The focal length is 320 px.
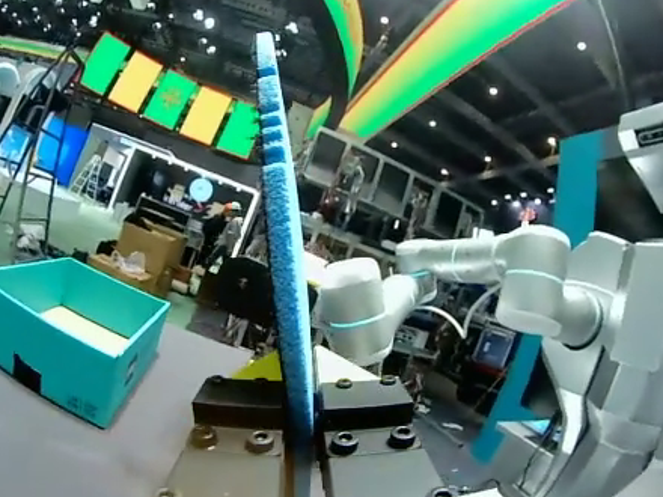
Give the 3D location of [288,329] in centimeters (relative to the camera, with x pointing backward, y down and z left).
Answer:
(-7.5, 1.9, 1.0)

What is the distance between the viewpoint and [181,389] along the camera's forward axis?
0.58 m

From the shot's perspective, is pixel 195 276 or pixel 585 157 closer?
pixel 585 157

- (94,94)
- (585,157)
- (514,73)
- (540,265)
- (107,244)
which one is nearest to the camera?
(540,265)

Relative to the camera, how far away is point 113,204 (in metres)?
4.98

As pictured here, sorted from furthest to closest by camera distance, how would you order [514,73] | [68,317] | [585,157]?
1. [514,73]
2. [585,157]
3. [68,317]

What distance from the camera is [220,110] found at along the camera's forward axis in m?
5.68

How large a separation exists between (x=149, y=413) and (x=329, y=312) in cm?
37.3

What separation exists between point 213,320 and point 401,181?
2.70 m

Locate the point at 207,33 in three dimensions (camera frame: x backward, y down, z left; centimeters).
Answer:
(-481.6, -414.6, 238.1)

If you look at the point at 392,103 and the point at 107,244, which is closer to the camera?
the point at 107,244

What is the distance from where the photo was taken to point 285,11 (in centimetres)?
406.7

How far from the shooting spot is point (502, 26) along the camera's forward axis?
2611 millimetres

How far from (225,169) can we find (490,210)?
5864 millimetres

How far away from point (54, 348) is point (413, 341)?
9.633 feet

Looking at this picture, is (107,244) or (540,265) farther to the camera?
(107,244)

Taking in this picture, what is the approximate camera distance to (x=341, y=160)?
8.236 feet

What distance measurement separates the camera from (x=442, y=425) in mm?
2696

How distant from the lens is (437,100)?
4.99 metres

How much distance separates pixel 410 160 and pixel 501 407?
18.330 feet

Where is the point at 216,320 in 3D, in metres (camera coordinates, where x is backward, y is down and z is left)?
(-3.690, 0.894, 1.409)

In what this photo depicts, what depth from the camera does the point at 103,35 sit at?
4.33 m

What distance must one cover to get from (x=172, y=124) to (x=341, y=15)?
3.75 metres
